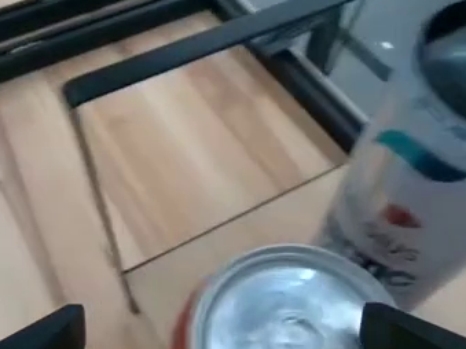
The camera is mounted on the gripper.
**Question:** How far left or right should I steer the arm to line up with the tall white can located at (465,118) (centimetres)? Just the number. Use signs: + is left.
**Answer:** -5.7

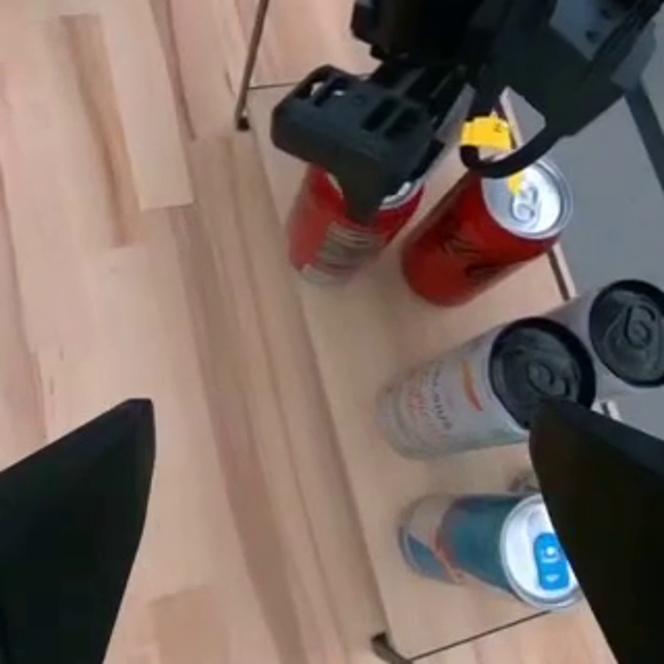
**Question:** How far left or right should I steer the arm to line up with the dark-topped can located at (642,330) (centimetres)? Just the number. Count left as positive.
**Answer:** -16.4

